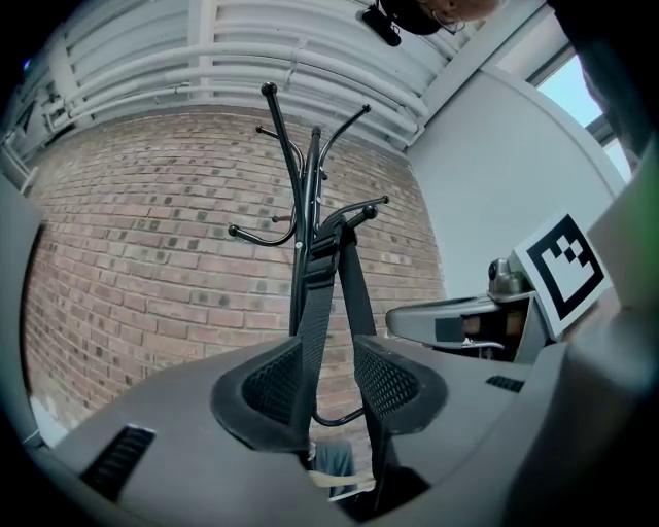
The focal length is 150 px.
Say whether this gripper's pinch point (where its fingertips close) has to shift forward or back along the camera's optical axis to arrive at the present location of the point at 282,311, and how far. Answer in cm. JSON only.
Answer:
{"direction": "forward", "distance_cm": 38.5}

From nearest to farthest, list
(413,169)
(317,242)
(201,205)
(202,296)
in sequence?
(317,242)
(202,296)
(201,205)
(413,169)

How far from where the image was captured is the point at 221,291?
0.44m

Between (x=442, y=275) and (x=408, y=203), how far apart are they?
535mm

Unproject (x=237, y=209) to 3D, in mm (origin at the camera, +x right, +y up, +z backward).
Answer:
(-356, 205, -537)

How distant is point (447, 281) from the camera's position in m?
0.86

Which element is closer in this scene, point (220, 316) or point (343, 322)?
point (220, 316)

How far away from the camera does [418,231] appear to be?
0.91 metres

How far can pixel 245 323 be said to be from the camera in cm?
44.0

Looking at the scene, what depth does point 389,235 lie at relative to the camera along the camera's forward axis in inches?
31.02

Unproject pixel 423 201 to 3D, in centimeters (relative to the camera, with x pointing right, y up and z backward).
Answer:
(74.5, 48.0, -106.6)

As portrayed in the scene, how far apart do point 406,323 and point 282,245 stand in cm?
51.3

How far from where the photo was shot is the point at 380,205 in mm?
839

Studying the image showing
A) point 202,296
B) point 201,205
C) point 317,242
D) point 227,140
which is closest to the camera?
point 317,242

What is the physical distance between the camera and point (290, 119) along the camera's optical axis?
0.84 metres

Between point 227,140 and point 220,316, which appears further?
point 227,140

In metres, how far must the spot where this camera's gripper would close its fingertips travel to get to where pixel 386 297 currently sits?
0.61

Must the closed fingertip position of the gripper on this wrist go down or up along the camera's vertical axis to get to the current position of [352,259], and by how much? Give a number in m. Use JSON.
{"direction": "up", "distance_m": 0.056}

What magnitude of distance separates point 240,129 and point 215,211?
0.61m

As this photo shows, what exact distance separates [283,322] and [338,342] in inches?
8.27

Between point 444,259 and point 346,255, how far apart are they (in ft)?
3.33

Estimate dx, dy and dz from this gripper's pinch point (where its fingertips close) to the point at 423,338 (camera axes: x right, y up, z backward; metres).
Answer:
(0.073, -0.012, -0.003)

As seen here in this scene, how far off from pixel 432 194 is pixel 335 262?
4.163ft

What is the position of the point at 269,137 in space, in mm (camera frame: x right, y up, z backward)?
(-340, 714, -714)

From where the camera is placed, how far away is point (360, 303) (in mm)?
185

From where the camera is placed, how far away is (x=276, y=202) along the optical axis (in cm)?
60.7
